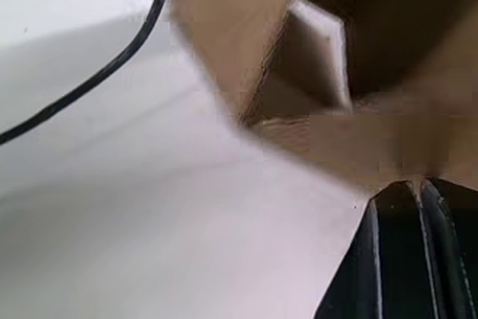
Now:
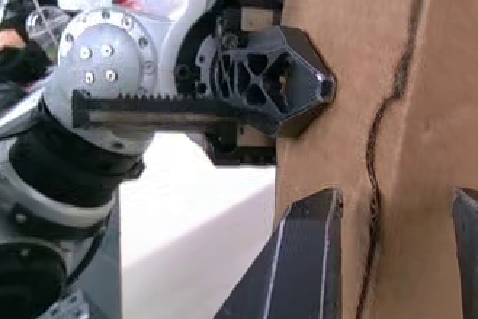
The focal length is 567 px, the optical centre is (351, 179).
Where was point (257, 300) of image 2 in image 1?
on the gripper
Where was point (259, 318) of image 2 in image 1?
on the gripper
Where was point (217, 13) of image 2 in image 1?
out of view
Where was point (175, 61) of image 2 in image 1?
out of view
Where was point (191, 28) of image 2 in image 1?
out of view
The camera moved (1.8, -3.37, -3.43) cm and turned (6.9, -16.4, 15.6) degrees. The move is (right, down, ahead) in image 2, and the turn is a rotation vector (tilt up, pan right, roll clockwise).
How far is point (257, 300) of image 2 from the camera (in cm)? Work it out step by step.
Match in image 1: it moves with the camera, so can't triangulate
Depth: about 6.7 cm
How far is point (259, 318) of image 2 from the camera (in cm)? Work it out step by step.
Match in image 1: it moves with the camera, so can't triangulate
Depth: about 6.5 cm
